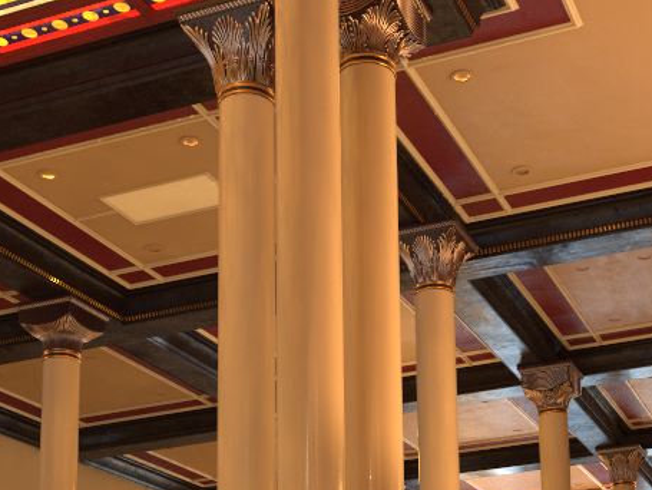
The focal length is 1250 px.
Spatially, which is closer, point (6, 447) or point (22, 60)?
point (22, 60)

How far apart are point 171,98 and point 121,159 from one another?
1.60m

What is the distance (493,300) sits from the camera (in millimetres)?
13095

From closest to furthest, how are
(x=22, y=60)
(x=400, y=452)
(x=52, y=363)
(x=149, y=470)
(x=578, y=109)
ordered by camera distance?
(x=400, y=452) < (x=22, y=60) < (x=578, y=109) < (x=52, y=363) < (x=149, y=470)

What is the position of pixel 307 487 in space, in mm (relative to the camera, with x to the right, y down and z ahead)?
(-96, 1188, 6198)

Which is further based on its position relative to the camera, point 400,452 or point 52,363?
point 52,363

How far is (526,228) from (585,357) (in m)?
3.82

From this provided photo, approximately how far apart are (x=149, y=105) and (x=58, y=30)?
2.50 ft

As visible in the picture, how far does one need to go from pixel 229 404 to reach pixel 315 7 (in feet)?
7.37

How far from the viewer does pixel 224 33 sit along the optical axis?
849cm

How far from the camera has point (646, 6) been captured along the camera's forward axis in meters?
9.03

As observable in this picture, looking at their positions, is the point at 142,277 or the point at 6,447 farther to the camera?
the point at 6,447

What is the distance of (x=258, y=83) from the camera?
842cm

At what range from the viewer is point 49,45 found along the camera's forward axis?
373 inches

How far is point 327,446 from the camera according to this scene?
20.7 ft

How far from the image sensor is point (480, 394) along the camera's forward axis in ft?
51.7

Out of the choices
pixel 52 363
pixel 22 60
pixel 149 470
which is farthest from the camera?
pixel 149 470

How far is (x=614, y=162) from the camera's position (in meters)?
11.0

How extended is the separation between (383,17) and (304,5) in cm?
90

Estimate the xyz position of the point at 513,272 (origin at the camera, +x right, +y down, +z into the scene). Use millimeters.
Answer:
(1920, 266, 13084)

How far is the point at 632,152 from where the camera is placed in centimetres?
1082

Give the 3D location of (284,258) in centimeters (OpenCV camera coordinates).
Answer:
(-22, 8, 677)

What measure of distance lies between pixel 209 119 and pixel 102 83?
1112mm
